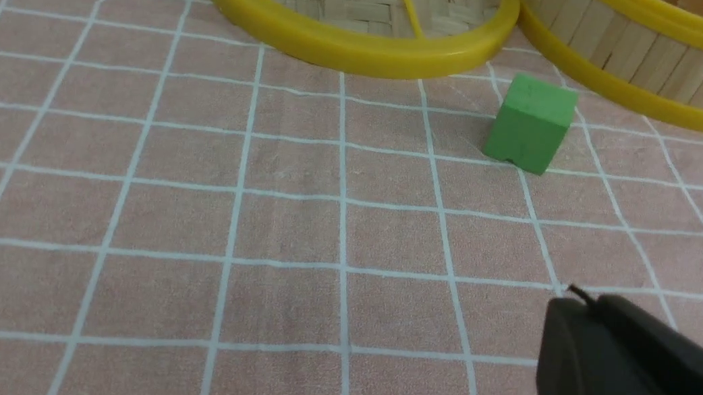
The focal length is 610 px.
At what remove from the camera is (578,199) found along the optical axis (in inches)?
12.19

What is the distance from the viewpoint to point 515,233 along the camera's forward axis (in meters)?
0.284

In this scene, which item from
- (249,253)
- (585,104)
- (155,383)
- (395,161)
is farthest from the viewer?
(585,104)

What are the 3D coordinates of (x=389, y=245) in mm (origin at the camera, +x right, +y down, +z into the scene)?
(17, 21, 264)

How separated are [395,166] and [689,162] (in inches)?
7.00

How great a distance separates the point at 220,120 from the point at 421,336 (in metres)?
0.143

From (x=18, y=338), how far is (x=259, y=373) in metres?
0.080

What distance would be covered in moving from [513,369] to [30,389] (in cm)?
16.7

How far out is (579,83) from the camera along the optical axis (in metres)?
0.386

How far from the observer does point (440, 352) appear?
232mm

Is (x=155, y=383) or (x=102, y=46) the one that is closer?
(x=155, y=383)

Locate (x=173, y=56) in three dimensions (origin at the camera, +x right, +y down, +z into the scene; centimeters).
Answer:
(-9.6, -7.6, 32.7)

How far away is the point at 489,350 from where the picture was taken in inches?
9.32

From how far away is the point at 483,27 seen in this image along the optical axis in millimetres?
377

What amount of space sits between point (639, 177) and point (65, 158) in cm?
28.7

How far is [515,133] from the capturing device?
30.7 cm

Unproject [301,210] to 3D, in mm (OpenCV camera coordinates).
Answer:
(-22, 6, 268)

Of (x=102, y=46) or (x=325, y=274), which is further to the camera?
(x=102, y=46)

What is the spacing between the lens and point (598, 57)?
0.373 meters

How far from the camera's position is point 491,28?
0.379 metres

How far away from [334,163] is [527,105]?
0.329 ft

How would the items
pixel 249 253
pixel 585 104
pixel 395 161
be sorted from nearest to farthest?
pixel 249 253 → pixel 395 161 → pixel 585 104
